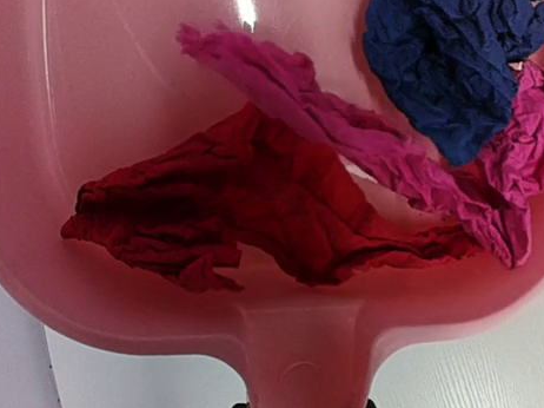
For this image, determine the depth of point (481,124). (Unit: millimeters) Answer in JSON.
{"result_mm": 86}
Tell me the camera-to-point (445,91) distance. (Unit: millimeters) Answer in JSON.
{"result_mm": 88}
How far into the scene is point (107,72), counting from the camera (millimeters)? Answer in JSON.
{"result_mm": 94}
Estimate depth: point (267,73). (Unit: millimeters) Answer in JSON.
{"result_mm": 89}
